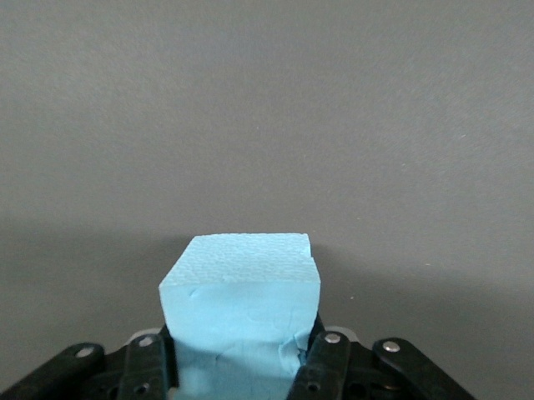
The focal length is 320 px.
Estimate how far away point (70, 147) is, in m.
0.191
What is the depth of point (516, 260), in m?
0.197
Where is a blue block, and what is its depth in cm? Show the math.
Position in the image: (239, 292)
Edge pixels: (165, 316), (314, 316)
Size in pixels = 314 - 165 = 149 px
Actual size ≈ 5.4 cm
Distance = focal length · actual size / size in pixels = 320 · 5.4 / 149 = 11.6 cm
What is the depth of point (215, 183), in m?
0.192
